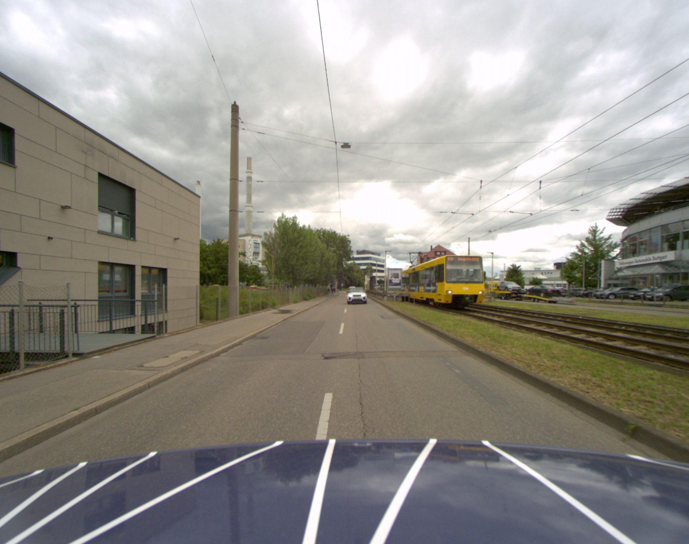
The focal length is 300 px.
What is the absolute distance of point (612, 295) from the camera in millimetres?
38906

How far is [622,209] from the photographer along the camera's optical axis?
1723 inches

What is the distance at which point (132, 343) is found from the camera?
7.75 m

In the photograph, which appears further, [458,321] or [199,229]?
[199,229]

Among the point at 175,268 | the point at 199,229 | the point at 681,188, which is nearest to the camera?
the point at 175,268

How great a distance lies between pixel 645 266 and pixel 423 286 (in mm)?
34644

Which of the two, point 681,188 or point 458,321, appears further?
point 681,188

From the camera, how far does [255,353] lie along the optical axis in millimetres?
8109

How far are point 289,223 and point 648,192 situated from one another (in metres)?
41.2

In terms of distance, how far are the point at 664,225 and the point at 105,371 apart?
5168 centimetres

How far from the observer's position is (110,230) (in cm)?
1200

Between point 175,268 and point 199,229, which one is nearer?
point 175,268

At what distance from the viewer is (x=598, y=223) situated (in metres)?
60.7

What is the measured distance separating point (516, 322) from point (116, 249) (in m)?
17.9

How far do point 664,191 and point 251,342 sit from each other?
47.9 metres

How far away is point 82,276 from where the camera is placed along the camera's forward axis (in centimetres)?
1036

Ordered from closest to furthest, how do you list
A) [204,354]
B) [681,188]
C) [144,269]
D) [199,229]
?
1. [204,354]
2. [144,269]
3. [199,229]
4. [681,188]

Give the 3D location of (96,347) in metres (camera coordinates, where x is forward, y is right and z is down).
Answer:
(7.12, -6.23, 1.90)

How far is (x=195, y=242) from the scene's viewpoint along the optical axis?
18.4m

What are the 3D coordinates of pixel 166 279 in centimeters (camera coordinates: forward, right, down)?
(1544, -950, 44)

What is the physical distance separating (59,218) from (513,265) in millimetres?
57105

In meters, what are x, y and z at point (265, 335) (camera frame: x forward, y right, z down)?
(11.23, -3.06, 2.45)

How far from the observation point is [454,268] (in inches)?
771
